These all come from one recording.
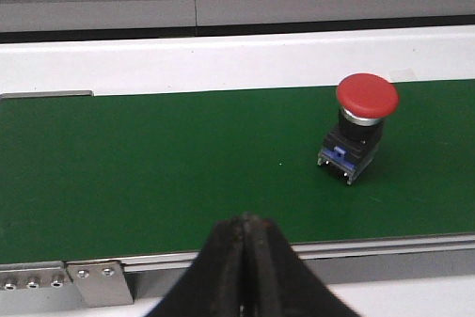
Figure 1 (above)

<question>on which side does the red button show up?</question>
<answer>Right.</answer>
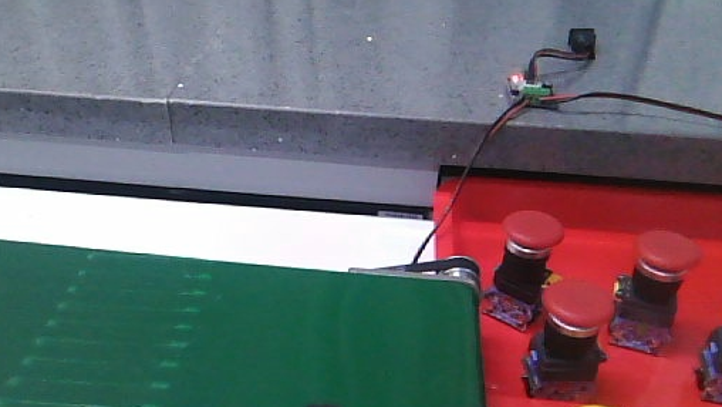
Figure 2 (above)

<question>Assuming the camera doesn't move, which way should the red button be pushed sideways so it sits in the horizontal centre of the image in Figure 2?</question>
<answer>Left.</answer>
